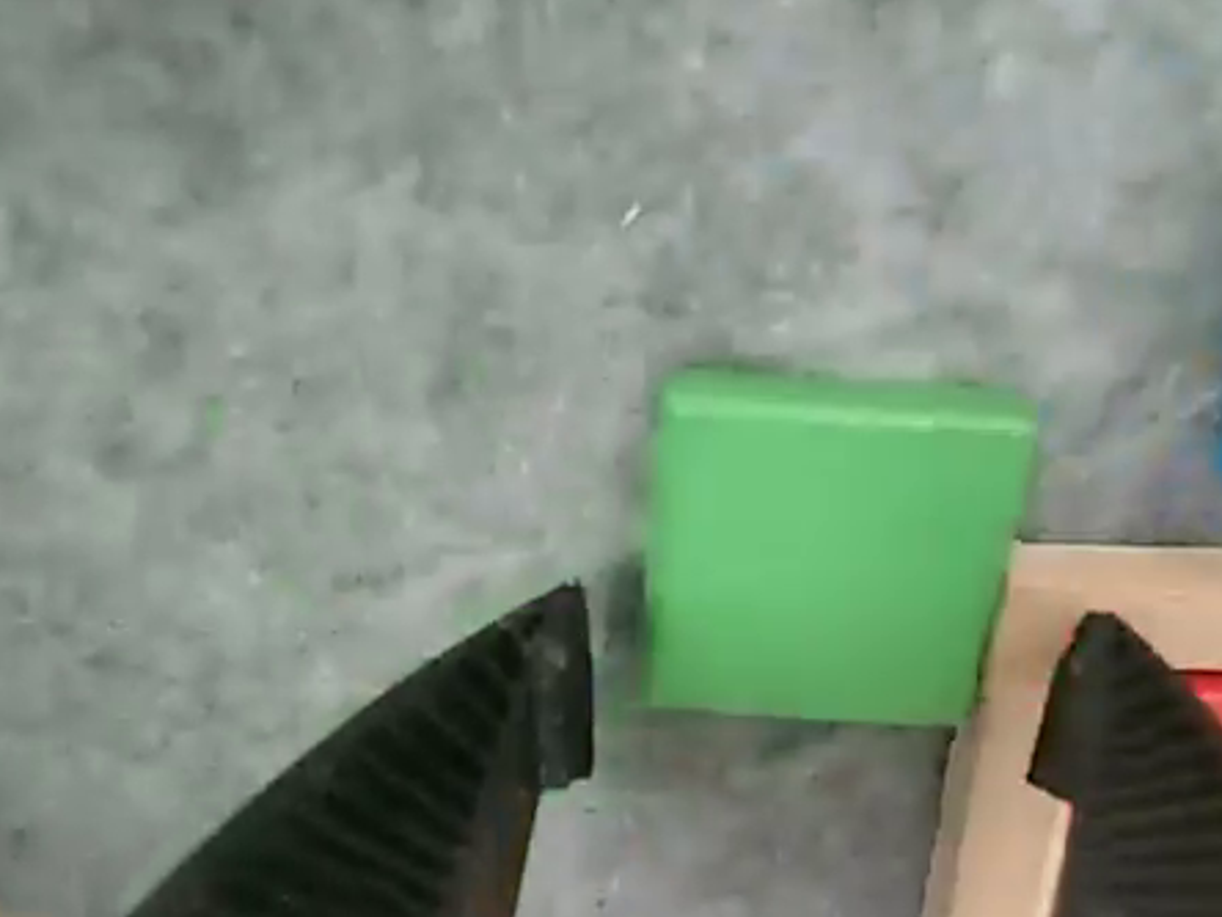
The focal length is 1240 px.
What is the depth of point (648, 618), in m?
0.124
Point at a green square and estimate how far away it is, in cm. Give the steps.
Location: (838, 516)
Edge pixels: (650, 536), (1005, 559)
Apparent span = √((1005 − 650)² + (559 − 536)²) = 356 px
Real span ≈ 3.4 cm
Distance from the camera = focal length × real span ÷ apparent span = 1240 × 3.4 ÷ 356 = 11.8 cm
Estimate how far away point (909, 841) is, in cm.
14.6
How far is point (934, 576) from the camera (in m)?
0.121
